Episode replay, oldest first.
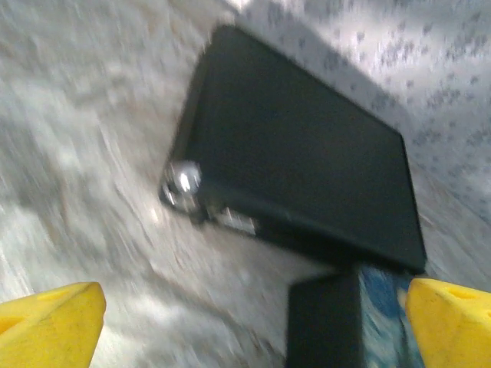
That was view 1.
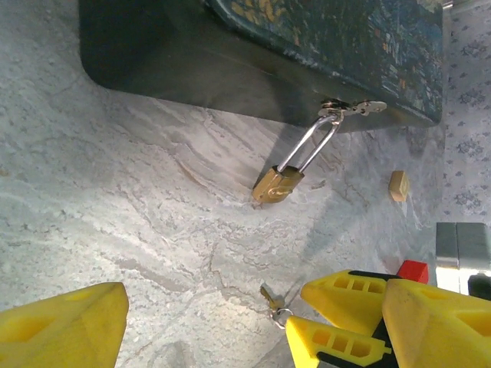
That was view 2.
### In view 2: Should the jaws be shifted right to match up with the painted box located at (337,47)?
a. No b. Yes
b

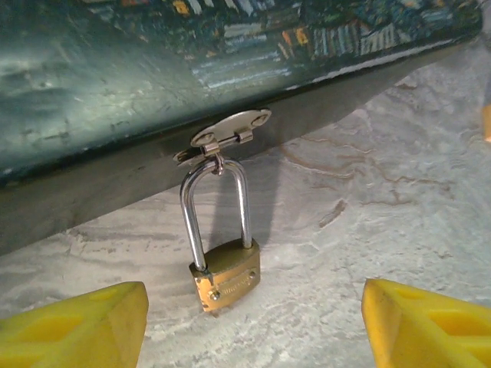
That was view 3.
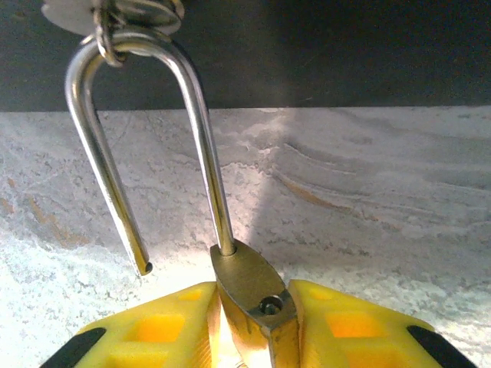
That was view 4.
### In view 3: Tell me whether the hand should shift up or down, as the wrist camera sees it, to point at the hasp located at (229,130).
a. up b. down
a

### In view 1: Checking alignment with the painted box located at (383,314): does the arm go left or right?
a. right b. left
a

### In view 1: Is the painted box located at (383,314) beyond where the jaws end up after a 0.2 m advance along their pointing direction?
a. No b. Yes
a

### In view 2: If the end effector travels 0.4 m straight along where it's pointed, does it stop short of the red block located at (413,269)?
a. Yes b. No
b

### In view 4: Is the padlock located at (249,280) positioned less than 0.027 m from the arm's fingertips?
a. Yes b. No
a

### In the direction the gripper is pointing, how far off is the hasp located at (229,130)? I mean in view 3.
0.010 m

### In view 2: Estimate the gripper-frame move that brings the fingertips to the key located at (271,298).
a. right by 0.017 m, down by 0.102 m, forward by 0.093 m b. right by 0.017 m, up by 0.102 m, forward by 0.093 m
a

